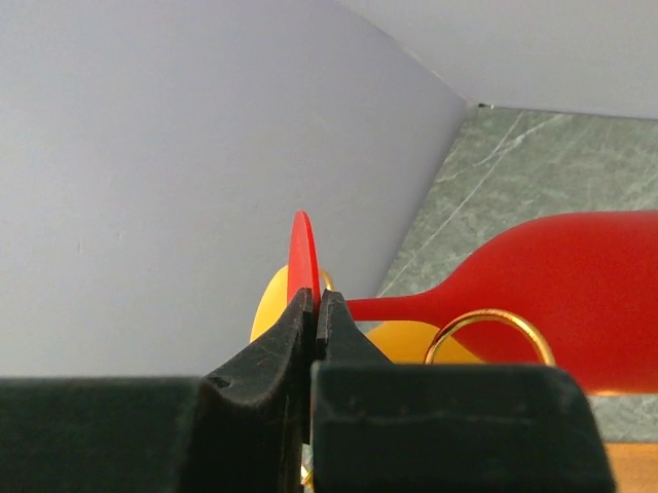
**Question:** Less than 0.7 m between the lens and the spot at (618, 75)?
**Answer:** Yes

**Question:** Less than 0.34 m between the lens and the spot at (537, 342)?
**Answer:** Yes

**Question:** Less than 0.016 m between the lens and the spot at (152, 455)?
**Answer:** No

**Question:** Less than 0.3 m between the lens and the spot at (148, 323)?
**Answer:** No

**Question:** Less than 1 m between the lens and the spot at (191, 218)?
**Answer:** Yes

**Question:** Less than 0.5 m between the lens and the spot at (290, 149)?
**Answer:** No

